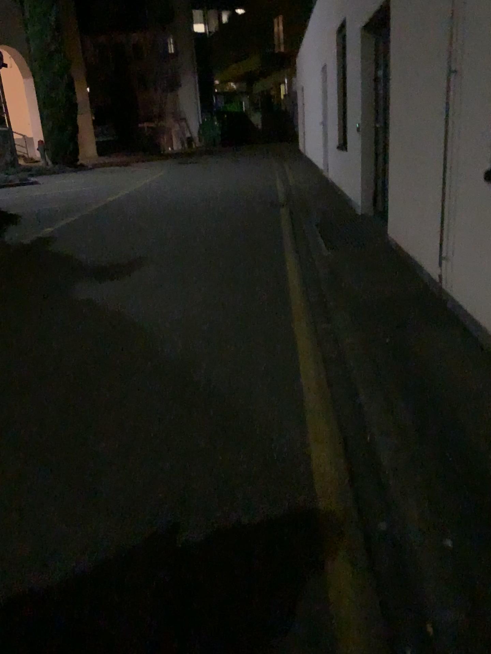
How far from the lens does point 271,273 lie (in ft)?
16.0

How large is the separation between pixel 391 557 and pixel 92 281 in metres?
3.82

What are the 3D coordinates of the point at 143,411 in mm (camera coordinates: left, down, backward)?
(506, 458, -2707)

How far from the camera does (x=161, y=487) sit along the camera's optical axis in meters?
2.12

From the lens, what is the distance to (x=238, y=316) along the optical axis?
392 centimetres

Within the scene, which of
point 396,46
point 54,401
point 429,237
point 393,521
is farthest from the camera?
point 396,46

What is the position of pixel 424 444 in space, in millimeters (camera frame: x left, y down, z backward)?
(-745, 516, -2238)

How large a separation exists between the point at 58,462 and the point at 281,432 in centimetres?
98

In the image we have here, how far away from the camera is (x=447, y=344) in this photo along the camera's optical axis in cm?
311

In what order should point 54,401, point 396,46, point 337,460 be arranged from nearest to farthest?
1. point 337,460
2. point 54,401
3. point 396,46

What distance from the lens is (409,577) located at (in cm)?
164

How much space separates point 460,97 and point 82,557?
9.75ft

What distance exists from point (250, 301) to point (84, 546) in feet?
8.56

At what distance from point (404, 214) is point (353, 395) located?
236 centimetres

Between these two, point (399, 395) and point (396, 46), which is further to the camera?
point (396, 46)

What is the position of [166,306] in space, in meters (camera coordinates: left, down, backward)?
(0.61, -0.10, -4.20)

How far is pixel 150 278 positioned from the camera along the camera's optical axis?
193 inches

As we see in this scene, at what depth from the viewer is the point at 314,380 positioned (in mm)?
2922

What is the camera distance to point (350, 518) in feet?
6.35

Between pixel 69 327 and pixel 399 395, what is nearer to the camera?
pixel 399 395

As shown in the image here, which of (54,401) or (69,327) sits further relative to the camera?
(69,327)

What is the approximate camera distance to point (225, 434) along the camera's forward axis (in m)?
2.46

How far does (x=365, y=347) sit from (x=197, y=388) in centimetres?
106
